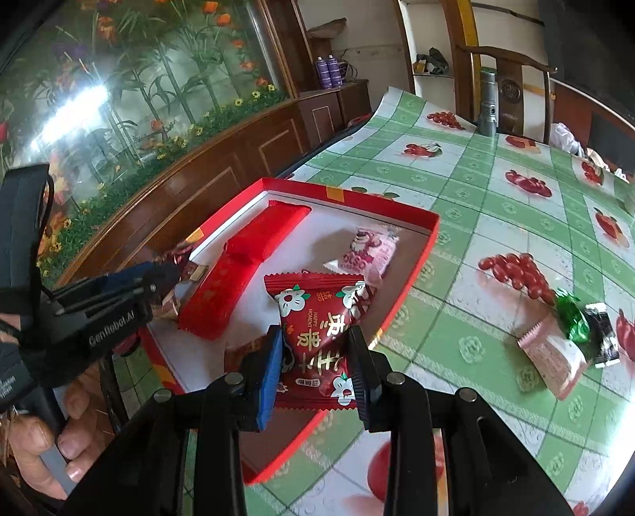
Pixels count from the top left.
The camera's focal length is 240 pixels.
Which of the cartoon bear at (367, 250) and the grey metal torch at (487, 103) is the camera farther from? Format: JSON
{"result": "grey metal torch"}
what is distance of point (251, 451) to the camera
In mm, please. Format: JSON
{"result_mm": 137}
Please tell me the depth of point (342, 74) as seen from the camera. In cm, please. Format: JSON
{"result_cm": 118.2}
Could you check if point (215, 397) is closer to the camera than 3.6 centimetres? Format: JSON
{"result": false}
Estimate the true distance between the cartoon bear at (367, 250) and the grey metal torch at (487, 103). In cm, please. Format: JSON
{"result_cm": 47.6}
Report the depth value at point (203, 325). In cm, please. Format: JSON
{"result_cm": 20.4}
